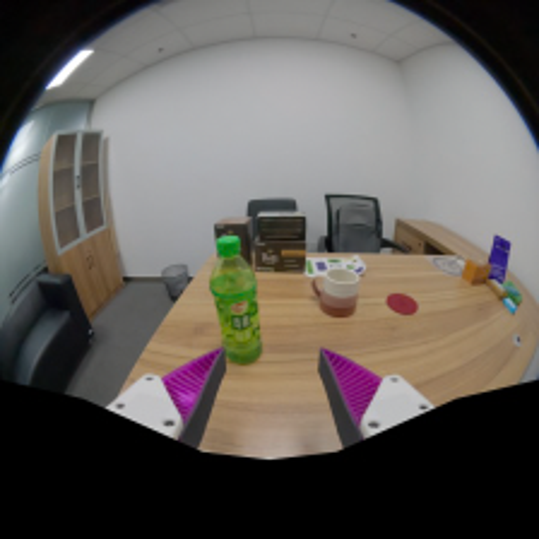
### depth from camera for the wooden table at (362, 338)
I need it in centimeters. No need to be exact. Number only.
35

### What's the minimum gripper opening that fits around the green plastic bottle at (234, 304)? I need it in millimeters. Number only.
55

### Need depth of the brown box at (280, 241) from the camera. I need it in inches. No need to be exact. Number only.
22

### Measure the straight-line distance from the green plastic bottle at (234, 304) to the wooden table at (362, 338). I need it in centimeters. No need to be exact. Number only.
25

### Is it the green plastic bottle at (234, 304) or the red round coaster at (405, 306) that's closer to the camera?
green plastic bottle

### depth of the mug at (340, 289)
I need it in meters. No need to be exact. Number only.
0.39

